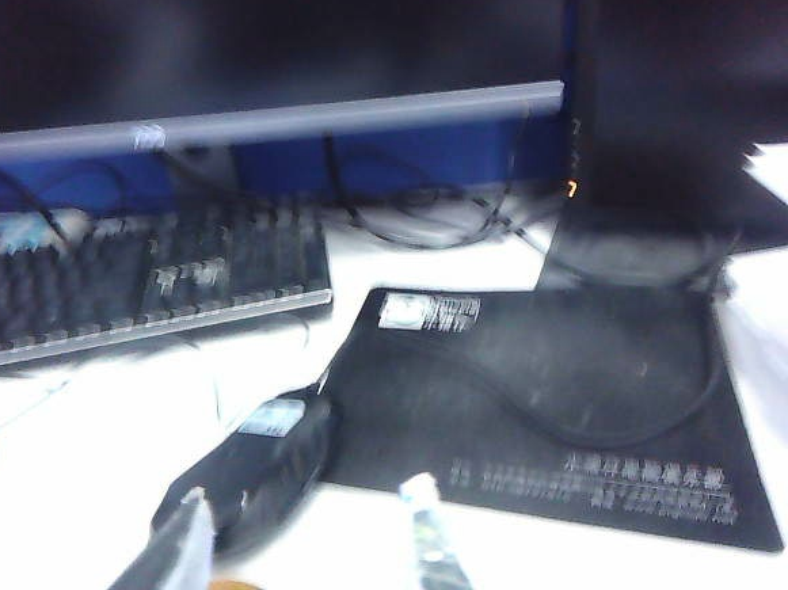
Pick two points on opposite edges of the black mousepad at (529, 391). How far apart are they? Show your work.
Physical size ≈ 24.5 cm
Endpoints: (332, 363), (742, 423)
Apparent size = √((742 - 332)² + (423 - 363)²) = 414 px
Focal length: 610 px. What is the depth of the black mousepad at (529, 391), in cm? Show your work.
Distance = focal length × physical size / apparent size = 610 × 24.5 / 414 = 36.1 cm
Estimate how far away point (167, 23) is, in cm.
43.8
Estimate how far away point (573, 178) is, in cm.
50.2
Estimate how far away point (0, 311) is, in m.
0.460
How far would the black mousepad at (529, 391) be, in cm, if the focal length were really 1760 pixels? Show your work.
Distance = focal length × physical size / apparent size = 1760 × 24.5 / 414 = 104.2 cm
